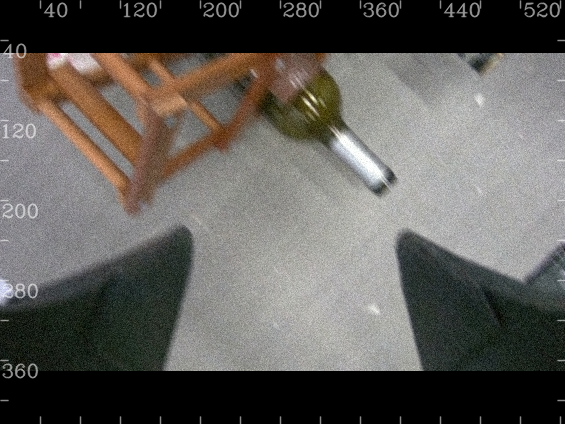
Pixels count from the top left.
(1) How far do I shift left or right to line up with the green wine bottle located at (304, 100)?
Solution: Right 0.7 centimetres.
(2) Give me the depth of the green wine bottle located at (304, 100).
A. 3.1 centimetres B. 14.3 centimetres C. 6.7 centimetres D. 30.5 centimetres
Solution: D. 30.5 centimetres
